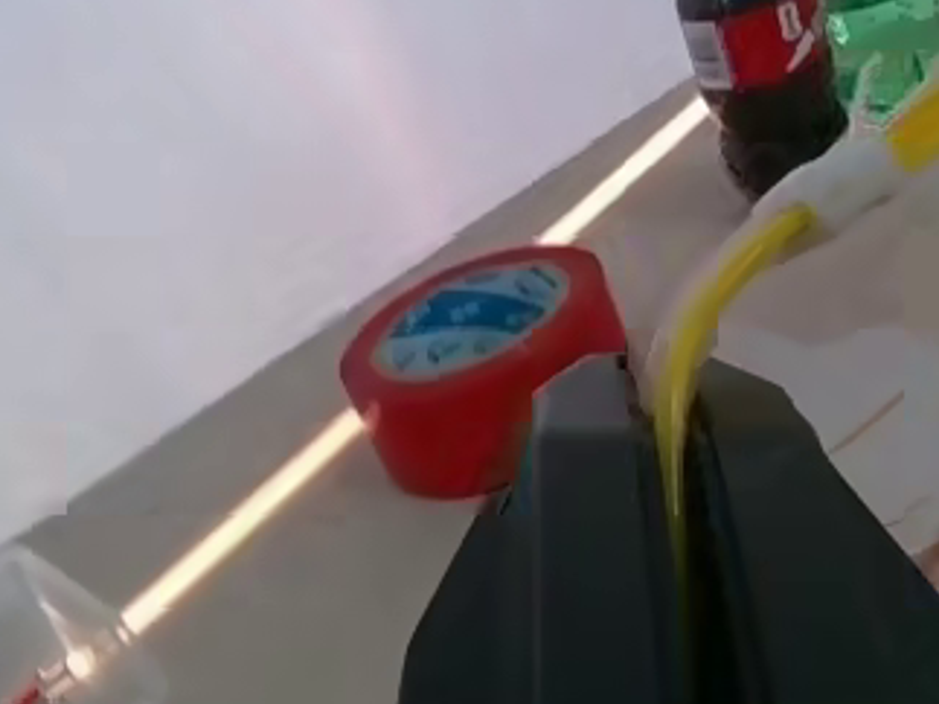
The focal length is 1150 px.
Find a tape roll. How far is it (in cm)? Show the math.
Position in the image: (446, 370)
Endpoints: (370, 430), (614, 307)
Size in the image = sqrt((614 - 370)^2 + (430 - 307)^2) = 273 px
True size ≈ 10.0 cm
Distance = focal length * true size / size in the image = 1150 * 10.0 / 273 = 42.1 cm
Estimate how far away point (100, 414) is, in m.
0.74
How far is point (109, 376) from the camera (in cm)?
73.6
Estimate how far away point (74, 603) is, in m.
0.40
